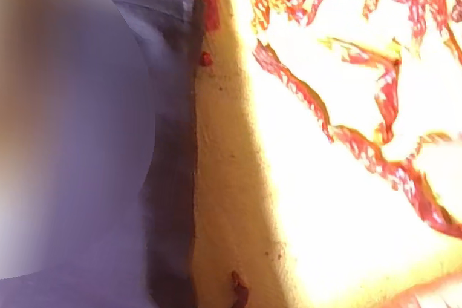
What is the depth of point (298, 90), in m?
0.335
